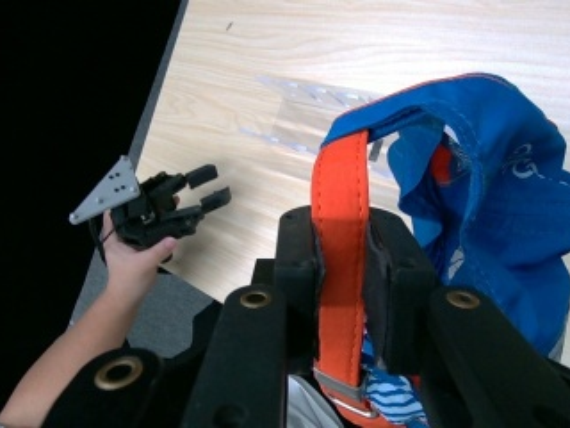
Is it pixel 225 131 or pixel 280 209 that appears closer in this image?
pixel 280 209

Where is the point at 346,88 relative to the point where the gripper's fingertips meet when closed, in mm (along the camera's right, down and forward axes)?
(59, -156, 345)

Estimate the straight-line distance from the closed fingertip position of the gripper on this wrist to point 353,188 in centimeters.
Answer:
1.8

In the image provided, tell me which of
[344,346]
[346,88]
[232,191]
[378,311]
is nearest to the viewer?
[378,311]

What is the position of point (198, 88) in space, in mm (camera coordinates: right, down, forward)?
(-132, -193, 601)

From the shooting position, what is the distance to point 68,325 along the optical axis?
150.0 cm

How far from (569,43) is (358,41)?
0.709 ft

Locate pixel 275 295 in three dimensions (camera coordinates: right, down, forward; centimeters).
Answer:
(-0.2, 1.5, 7.2)

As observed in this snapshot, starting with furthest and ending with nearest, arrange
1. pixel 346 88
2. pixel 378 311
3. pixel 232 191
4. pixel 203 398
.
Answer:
pixel 232 191, pixel 346 88, pixel 378 311, pixel 203 398

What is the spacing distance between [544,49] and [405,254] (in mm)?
391

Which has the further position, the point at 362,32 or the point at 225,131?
the point at 225,131

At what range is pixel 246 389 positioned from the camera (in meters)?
0.051

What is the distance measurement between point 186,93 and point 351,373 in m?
0.581

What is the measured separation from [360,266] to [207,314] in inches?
22.94

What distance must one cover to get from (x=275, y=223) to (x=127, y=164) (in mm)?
186

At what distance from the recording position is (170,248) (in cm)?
46.3

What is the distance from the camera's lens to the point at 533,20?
1.185 feet

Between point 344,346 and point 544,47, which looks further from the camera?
point 544,47

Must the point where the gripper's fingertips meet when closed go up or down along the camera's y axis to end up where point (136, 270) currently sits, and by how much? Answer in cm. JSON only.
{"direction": "down", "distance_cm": 6.1}

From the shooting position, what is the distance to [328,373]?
11.9 centimetres

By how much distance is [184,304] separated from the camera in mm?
1437

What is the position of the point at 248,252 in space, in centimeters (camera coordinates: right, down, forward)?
(-4.8, 5.1, 51.7)

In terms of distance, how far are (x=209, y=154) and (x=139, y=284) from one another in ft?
0.679

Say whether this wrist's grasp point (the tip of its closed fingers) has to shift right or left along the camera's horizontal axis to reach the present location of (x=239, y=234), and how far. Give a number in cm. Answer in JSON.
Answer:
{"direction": "left", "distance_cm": 7.5}

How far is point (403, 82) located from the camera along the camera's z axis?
0.426 meters

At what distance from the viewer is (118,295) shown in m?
0.488

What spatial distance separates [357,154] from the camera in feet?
0.336
